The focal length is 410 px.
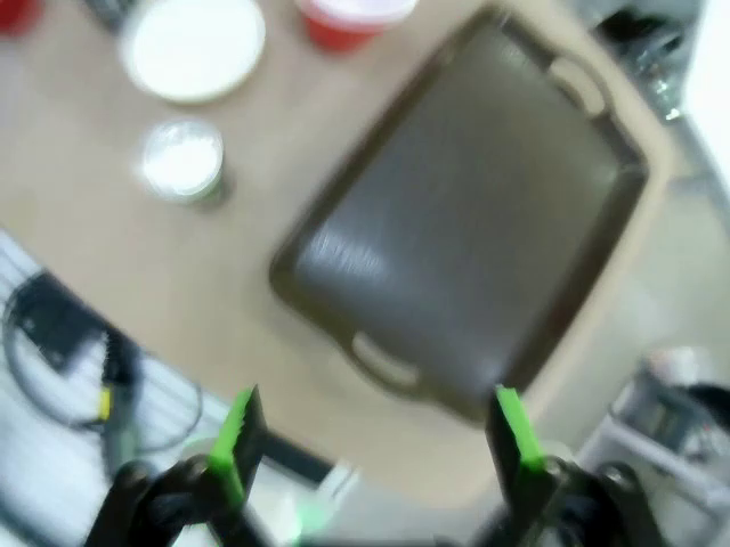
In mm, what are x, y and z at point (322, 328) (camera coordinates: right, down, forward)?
(-38, 40, 357)

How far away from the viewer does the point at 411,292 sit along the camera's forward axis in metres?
0.393

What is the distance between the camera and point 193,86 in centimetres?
28.6

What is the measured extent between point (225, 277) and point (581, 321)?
398 millimetres

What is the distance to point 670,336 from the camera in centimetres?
160.5

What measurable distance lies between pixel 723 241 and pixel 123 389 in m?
2.592

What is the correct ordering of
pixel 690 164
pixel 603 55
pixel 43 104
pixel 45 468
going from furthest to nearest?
1. pixel 690 164
2. pixel 45 468
3. pixel 603 55
4. pixel 43 104

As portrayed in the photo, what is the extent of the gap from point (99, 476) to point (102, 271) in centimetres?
37.5

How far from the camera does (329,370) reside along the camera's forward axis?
390 millimetres

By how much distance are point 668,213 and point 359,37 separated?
184.2 centimetres

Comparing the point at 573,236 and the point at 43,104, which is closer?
the point at 43,104

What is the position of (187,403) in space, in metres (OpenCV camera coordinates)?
(-0.240, 0.163, 0.506)

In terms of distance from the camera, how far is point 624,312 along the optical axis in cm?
151.0

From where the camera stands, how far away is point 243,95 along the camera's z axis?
13.49 inches

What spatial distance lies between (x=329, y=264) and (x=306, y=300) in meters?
0.038

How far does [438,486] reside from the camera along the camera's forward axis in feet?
1.434

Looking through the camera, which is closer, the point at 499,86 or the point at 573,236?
the point at 499,86

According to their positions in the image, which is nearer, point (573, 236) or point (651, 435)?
point (573, 236)

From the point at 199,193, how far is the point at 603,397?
5.931 ft

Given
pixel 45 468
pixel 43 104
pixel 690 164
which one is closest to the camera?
pixel 43 104

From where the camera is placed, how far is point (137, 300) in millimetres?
343

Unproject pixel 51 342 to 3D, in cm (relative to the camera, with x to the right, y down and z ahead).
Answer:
(-42.1, 8.0, 43.8)

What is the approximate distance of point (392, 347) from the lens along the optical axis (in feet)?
1.299
